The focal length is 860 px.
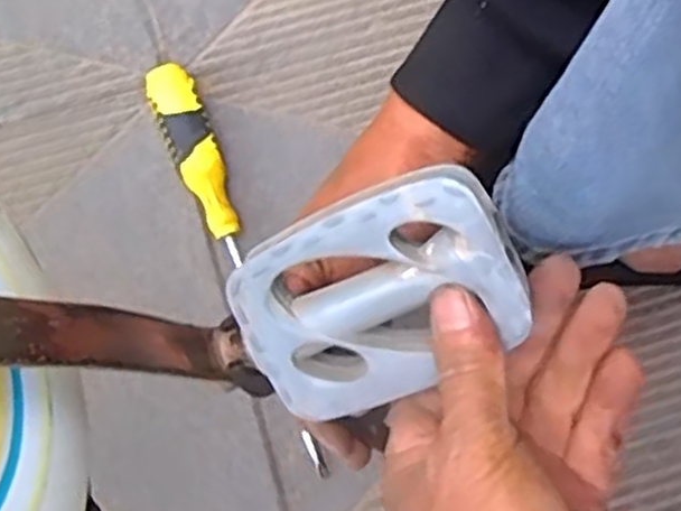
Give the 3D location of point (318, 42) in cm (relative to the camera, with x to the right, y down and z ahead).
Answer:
(-1.4, -13.4, 54.0)

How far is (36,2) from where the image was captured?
532 mm

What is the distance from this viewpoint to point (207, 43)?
1.755ft

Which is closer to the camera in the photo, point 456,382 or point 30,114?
point 456,382

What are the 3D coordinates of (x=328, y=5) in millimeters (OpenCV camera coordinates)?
(-8, -159, 546)

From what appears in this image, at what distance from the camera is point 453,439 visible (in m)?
0.259

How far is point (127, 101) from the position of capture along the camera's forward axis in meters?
0.520

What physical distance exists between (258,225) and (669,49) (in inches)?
11.55

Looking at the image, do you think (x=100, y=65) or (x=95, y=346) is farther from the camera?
(x=100, y=65)

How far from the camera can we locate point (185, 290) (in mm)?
493

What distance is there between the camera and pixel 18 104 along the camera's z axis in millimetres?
517

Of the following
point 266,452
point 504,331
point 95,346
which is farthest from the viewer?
point 266,452

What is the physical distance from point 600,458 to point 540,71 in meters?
0.149

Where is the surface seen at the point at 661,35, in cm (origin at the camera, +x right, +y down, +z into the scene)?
(9.3, -6.4, 25.3)

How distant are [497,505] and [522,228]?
15.0 centimetres

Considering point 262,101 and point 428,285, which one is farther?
point 262,101

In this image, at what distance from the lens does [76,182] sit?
51.1 centimetres

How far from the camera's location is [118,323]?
26.2 cm

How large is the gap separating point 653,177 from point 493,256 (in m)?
0.081

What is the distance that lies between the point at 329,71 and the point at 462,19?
0.207 metres

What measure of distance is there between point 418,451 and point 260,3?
0.349 meters

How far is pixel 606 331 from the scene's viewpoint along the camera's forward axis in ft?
0.997

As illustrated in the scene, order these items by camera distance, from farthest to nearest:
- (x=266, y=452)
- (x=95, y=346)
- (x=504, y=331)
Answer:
(x=266, y=452) → (x=504, y=331) → (x=95, y=346)
